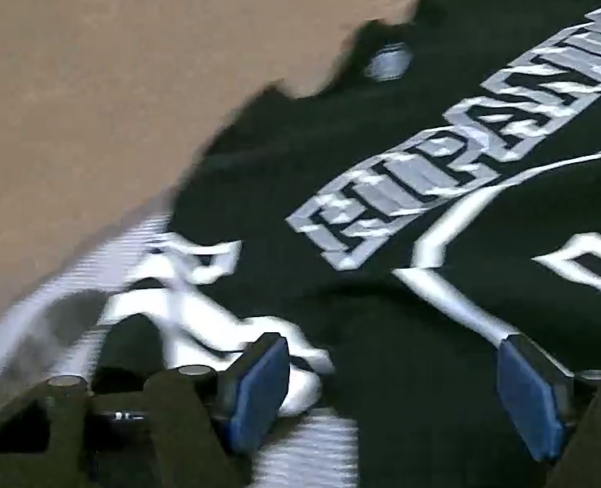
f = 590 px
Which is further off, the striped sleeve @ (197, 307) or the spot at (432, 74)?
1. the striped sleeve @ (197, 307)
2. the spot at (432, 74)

2

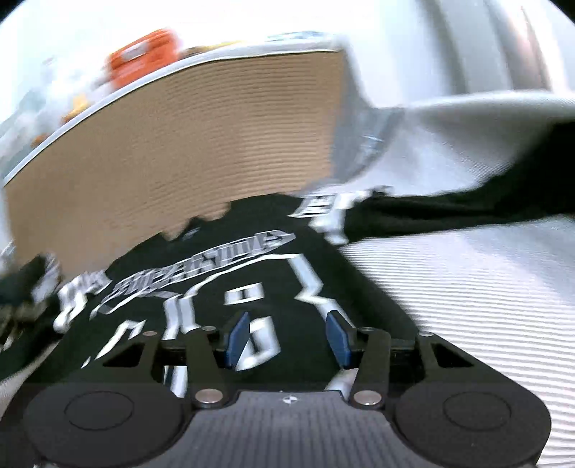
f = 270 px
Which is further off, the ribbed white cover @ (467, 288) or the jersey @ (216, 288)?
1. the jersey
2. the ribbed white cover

1

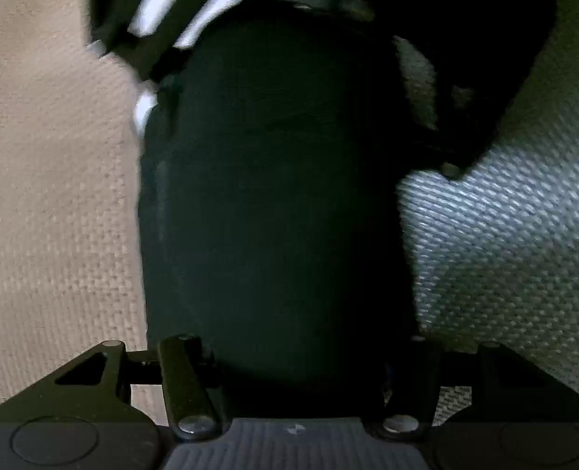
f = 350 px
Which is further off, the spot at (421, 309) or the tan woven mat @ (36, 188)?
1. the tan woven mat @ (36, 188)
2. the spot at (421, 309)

1

